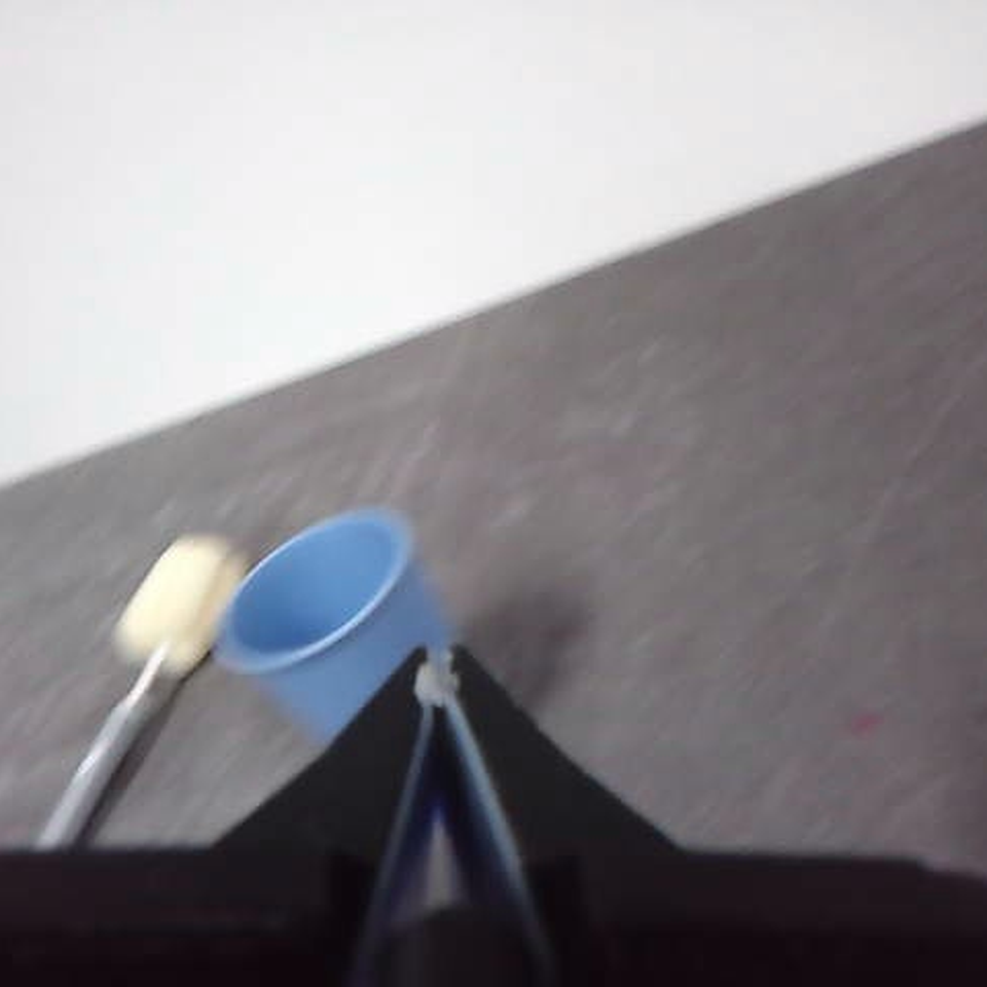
Input: By how much should the gripper move forward to bring its tips level with the cup brush seen at <144, 669>?
Output: 13.2 inches
Input: Would the gripper have to move left or right to meet the cup brush seen at <144, 669>?
Output: left
